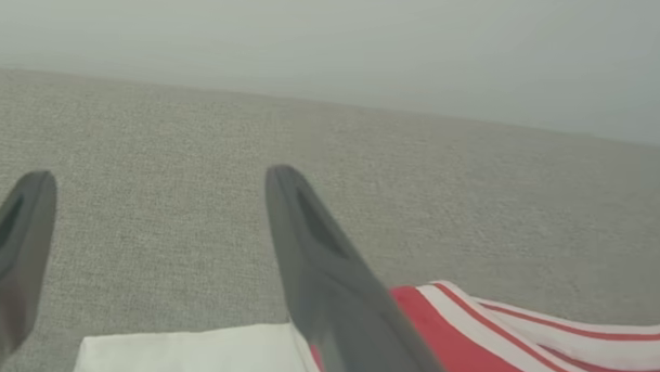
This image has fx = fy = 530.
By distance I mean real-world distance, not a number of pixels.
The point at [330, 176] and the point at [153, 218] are 5.0 inches apart.
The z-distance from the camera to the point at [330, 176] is 14.6 inches.
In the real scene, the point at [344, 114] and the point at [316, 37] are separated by 7.2 inches, point to point.
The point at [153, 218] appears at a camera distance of 11.7 inches.
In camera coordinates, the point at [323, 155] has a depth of 15.4 inches.
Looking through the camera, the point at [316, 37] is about 23.8 inches away.
